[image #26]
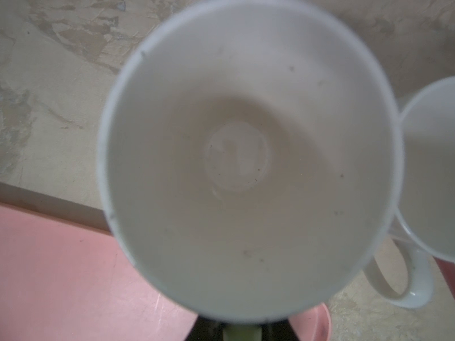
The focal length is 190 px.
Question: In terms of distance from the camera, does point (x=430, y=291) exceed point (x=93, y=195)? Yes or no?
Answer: No

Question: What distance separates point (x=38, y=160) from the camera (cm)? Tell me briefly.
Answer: I'd say 18.8 cm.

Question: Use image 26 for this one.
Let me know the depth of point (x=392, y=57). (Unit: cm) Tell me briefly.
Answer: Roughly 18.2 cm from the viewpoint.

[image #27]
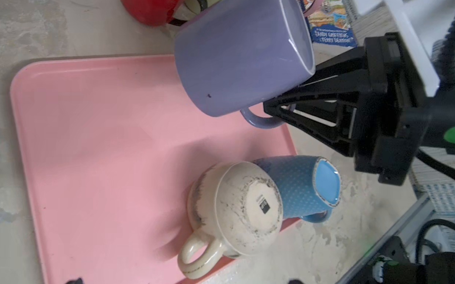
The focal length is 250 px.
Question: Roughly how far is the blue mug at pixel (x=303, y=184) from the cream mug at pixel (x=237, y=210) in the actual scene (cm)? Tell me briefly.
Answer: It's about 9.5 cm.

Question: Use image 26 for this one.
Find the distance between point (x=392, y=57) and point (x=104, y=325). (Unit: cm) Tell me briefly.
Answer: About 36.9 cm.

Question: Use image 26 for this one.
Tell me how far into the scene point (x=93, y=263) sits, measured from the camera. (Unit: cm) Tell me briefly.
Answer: Estimated at 18.4 cm.

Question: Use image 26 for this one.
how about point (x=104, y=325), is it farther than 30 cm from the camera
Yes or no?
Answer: No

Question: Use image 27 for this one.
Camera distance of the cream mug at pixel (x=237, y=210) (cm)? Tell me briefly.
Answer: Roughly 25.2 cm.

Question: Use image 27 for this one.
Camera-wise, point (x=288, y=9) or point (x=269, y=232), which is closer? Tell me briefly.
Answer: Point (x=288, y=9) is nearer the lens.

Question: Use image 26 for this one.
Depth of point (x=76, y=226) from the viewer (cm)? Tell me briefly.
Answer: 18.0 cm.

